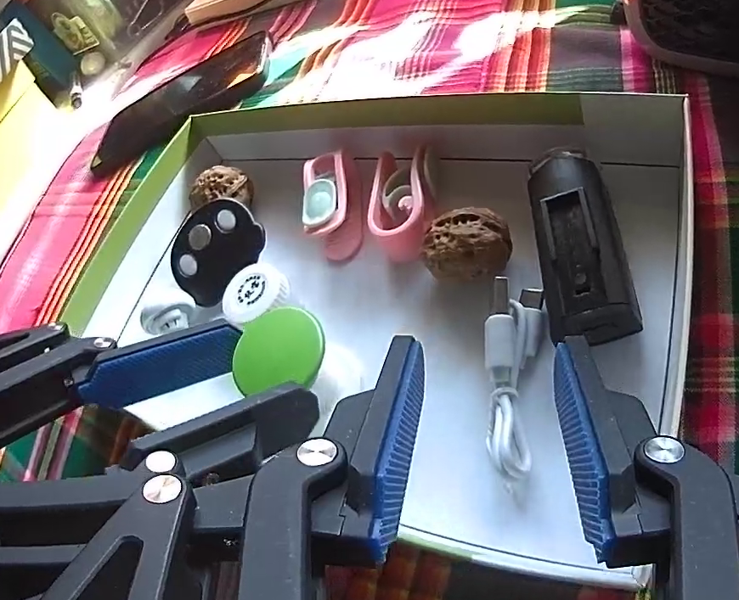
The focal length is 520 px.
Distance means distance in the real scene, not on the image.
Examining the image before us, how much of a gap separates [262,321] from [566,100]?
0.411ft

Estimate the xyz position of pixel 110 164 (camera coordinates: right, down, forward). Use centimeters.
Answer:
(-19.6, -9.0, 34.6)

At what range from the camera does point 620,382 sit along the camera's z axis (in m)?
0.139

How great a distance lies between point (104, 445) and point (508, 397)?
185mm

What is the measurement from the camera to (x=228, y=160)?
0.280 meters

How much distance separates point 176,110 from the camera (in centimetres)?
33.0

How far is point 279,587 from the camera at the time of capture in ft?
0.195

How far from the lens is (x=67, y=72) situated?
0.562 m

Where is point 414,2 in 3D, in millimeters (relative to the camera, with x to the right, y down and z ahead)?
(22, -192, 300)

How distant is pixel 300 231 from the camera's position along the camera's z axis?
0.745ft

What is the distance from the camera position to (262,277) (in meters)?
0.195

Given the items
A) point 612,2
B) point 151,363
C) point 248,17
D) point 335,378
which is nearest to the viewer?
point 151,363

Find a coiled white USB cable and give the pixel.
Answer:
[510, 382]

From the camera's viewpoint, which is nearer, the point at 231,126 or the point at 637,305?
the point at 637,305

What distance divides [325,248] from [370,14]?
0.668 ft

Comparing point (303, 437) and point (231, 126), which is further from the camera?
point (231, 126)

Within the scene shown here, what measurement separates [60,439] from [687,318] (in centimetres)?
27.9

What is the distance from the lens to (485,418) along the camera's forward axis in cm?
15.3
